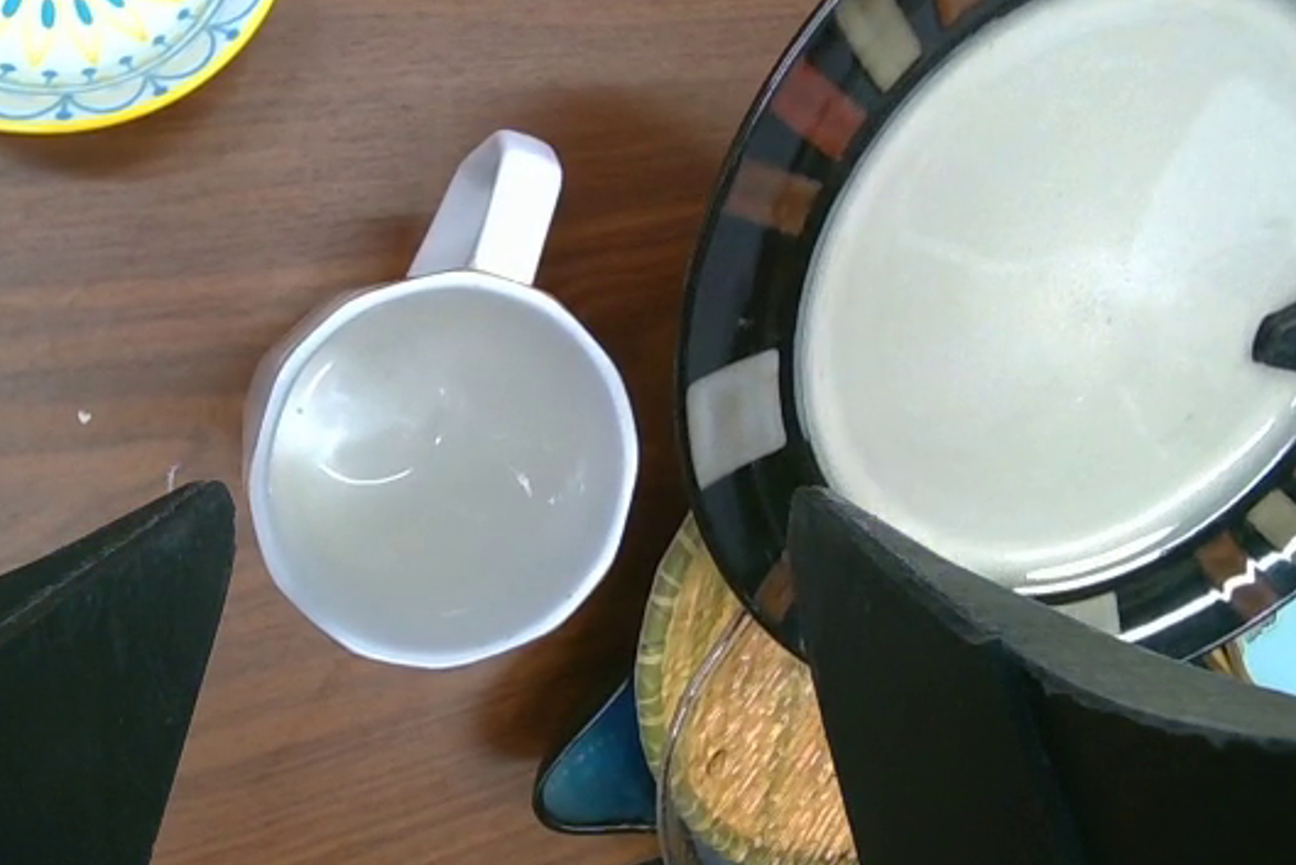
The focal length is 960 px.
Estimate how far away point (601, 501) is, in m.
0.212
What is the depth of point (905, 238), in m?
0.212
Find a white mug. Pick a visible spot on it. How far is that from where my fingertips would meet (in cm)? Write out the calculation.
Where the fingertips would meet: pixel (509, 506), depth ≈ 14.8 cm
White mug: pixel (515, 449), depth ≈ 23.9 cm
Ahead = object depth - fingertip depth = 23.9 - 14.8 = 9.1 cm
Right of the fingertips ≈ -0.3 cm
Down from the fingertips ≈ 0.1 cm
Straight-line distance = sqrt(ahead^2 + right^2 + down^2) = sqrt(9.1^2 + (-0.3)^2 + 0.1^2) = 9.1 cm
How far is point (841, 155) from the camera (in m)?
0.196
